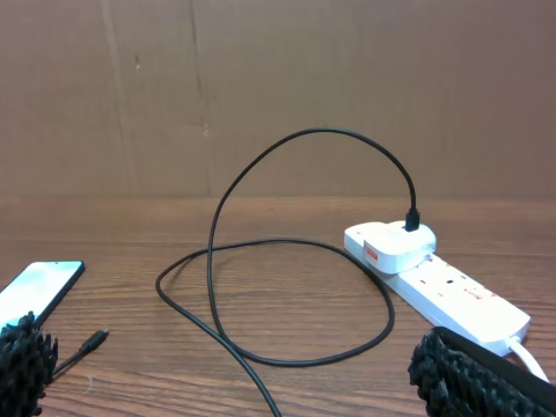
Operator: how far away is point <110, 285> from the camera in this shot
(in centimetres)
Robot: 42.6 centimetres
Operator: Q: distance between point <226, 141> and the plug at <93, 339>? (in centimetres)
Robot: 37.2 centimetres
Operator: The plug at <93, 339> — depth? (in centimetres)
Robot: 34.1 centimetres
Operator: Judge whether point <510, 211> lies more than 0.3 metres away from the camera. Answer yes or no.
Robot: yes
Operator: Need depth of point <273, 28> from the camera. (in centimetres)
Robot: 54.2 centimetres
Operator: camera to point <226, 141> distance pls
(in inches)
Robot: 24.2 inches
